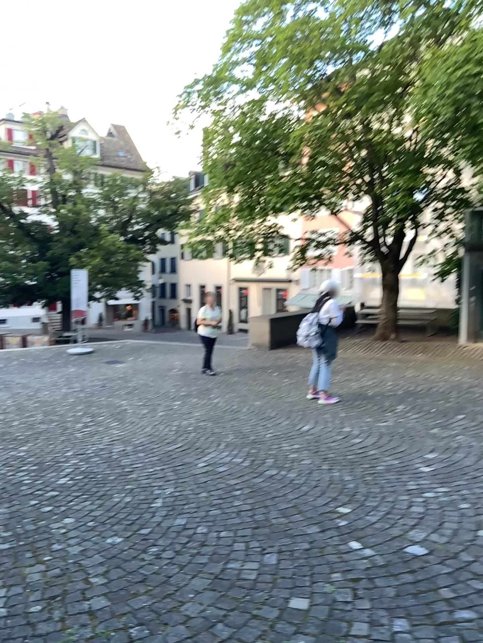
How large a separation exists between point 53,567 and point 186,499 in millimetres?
1014

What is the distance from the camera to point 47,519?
3.29 m

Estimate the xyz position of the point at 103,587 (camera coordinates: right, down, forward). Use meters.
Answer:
(-0.63, 1.26, 2.47)

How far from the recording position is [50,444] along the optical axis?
4969mm

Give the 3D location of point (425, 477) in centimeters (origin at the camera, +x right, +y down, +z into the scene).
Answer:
(126, 111, 368)

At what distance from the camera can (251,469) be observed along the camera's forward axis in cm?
408

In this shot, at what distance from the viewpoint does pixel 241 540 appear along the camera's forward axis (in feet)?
9.47

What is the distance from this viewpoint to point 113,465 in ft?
14.2

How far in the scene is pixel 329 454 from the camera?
4348 mm

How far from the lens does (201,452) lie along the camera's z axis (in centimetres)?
461

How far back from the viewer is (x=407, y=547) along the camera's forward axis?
270 cm

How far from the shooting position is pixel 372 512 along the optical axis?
3.15 metres

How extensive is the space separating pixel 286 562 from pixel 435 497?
1.21 metres

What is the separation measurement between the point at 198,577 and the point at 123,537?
64 centimetres

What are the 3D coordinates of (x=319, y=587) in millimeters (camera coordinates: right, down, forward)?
(350, 1211, 2383)
